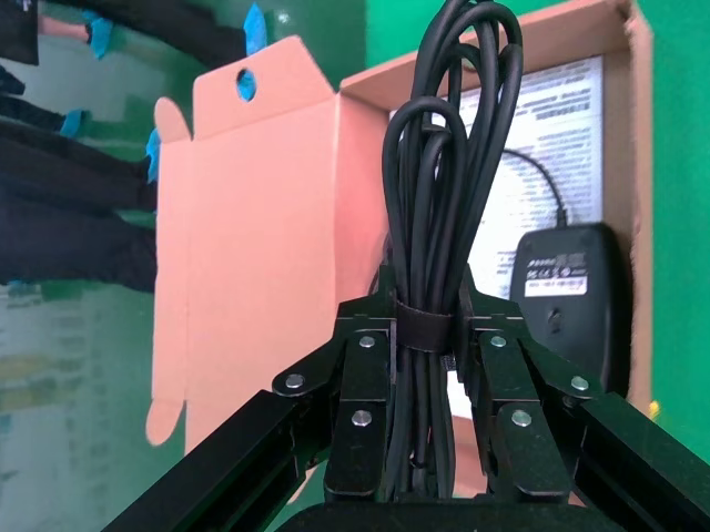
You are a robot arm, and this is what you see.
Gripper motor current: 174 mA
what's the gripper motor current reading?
The gripper motor current is 174 mA.

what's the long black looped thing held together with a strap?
A bundled cable.

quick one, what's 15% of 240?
15% of 240 is 36.

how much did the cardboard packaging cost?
Can't tell from a photo.

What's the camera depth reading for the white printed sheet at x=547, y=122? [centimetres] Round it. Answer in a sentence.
I'd say 25cm.

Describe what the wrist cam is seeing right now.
A black gripper holds a bundled black cable over an open cardboard box with a printed sheet and a black device inside, on a green surface, with people in dark trousers and blue shoe covers off to the left.

